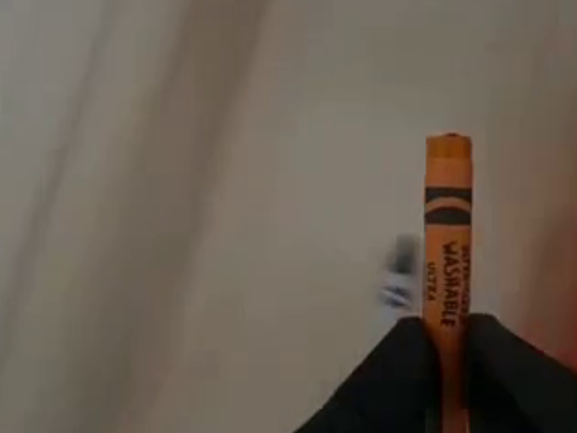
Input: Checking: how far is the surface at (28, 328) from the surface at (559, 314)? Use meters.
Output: It comes to 0.169 m.
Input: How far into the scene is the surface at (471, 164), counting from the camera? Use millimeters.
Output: It's 99 mm away.
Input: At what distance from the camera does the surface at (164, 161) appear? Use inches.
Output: Depth: 8.0 in.
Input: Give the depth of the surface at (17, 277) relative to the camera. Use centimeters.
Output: About 20.2 cm.
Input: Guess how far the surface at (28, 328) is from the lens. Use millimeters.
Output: About 199 mm from the camera.
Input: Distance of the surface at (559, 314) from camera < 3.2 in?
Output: no
